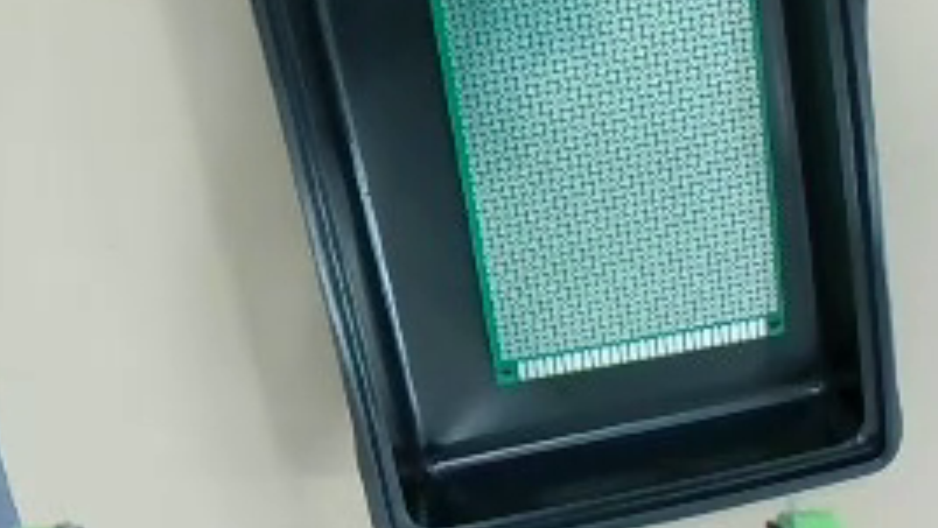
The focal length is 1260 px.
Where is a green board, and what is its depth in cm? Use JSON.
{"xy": [593, 36], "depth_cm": 30.4}
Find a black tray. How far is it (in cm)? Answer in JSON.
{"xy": [477, 466], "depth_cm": 33.5}
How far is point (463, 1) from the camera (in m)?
0.301
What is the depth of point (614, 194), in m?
0.317
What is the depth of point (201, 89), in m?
0.308
